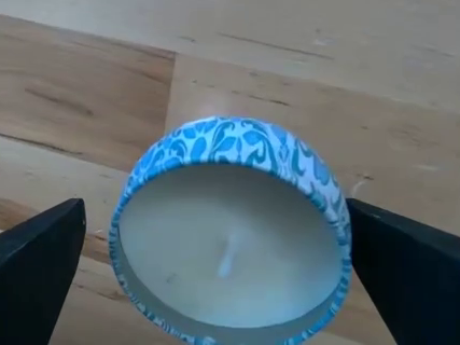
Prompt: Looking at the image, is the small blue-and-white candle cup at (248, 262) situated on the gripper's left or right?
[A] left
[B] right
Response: B

